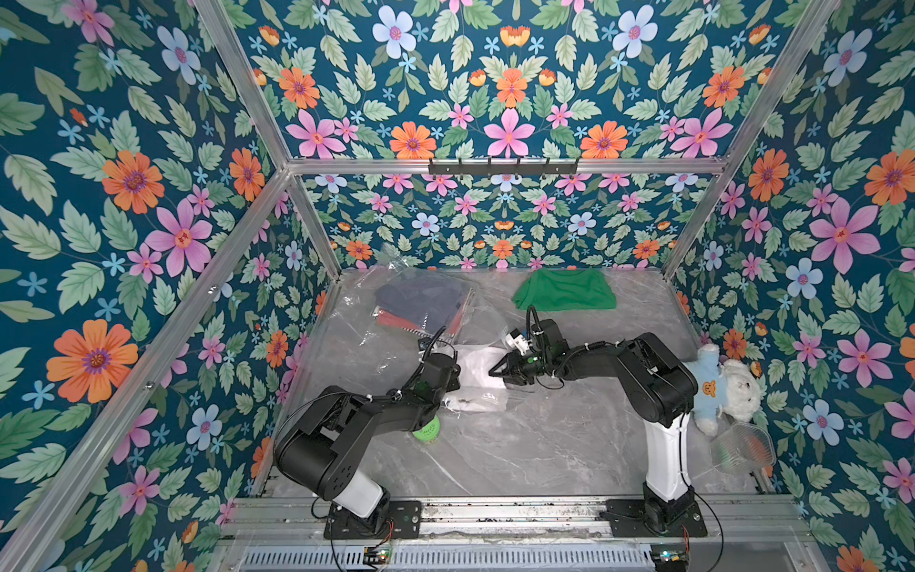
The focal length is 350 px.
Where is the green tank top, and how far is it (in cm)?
(544, 292), 113.1 cm
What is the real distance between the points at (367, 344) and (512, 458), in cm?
52.1
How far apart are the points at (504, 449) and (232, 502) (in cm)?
62.3
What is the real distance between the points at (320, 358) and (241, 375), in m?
0.212
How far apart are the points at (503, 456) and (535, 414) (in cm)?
13.3
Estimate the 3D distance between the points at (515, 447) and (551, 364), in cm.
22.9
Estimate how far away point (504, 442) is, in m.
0.862
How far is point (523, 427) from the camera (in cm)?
88.2
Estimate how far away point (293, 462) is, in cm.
45.1
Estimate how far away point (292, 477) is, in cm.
45.1
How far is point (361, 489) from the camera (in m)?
0.582
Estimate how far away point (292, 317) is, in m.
1.028
